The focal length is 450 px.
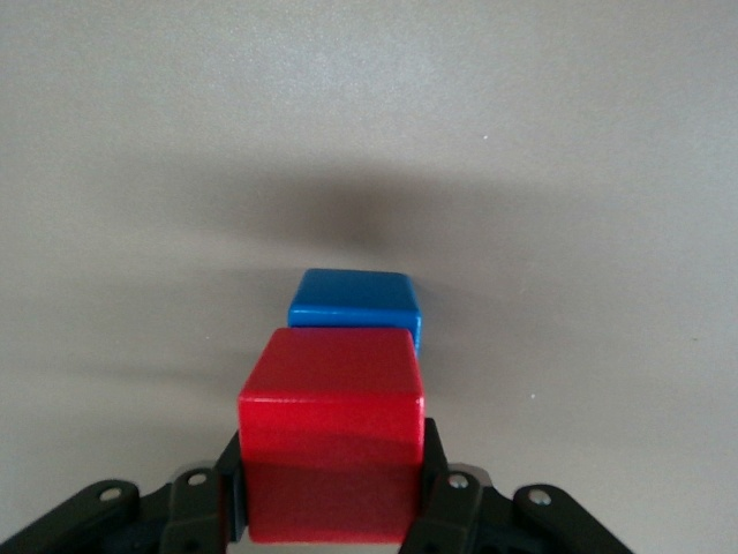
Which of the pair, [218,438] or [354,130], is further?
[218,438]

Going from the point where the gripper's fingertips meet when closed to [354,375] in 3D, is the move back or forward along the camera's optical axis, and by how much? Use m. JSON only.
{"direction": "back", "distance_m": 0.033}

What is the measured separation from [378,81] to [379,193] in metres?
0.046

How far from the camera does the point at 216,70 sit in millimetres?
181

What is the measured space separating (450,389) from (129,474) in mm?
180

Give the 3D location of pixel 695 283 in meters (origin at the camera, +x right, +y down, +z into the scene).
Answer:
(0.156, 0.002, 0.213)

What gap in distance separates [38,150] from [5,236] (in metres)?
0.044

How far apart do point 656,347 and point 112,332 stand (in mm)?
270

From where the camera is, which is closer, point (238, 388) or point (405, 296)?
point (405, 296)

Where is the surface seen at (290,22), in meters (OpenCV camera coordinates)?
(-0.033, -0.102, 0.176)

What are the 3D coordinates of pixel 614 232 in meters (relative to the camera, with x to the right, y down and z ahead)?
(0.112, -0.021, 0.204)

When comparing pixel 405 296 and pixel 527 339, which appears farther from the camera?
pixel 527 339

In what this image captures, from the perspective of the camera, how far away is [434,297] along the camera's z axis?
0.697 feet

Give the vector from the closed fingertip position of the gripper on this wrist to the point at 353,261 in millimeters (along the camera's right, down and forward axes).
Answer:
(2, -68, 43)

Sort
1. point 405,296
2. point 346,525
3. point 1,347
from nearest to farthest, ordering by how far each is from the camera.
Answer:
point 346,525, point 405,296, point 1,347

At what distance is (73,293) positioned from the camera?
20.9 cm

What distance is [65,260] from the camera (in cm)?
20.4

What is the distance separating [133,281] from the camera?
20.7 centimetres

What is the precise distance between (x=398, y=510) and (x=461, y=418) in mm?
114

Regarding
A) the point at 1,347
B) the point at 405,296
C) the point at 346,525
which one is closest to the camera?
the point at 346,525

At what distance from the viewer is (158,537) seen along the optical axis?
0.338 feet

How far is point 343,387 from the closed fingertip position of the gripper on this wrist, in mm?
49

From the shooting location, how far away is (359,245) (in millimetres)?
204

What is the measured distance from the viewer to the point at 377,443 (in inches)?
4.86

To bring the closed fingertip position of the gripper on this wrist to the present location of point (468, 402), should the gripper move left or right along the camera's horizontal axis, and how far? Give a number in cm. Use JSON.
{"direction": "right", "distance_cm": 6.1}

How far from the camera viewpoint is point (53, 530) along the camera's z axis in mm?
96

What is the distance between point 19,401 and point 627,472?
1.075 ft
